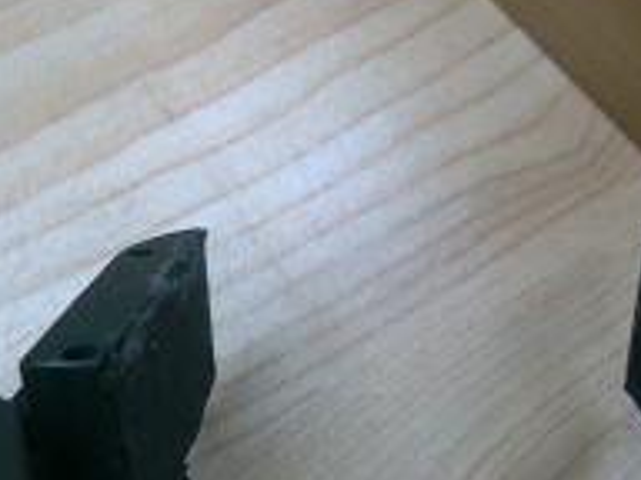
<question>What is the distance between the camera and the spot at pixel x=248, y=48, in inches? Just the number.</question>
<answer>6</answer>
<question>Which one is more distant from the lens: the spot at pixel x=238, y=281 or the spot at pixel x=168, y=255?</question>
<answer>spot at pixel x=238, y=281</answer>
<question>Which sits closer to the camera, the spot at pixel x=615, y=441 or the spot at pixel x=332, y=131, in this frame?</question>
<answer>spot at pixel x=615, y=441</answer>
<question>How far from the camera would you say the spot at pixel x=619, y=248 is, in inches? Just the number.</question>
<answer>5</answer>
